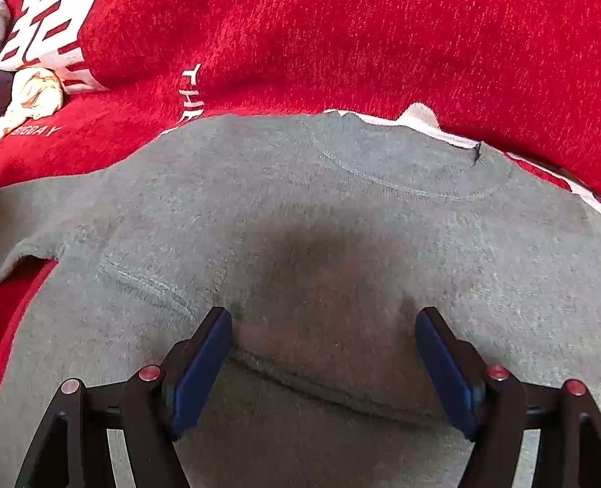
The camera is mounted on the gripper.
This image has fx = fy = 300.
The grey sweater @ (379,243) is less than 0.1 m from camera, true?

nope

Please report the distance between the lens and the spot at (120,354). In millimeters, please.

118 mm

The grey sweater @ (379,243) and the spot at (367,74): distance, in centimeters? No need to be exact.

17 cm

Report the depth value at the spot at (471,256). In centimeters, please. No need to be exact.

15 cm

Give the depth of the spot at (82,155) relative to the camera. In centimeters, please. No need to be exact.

27 cm

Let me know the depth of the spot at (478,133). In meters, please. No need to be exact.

0.23 m

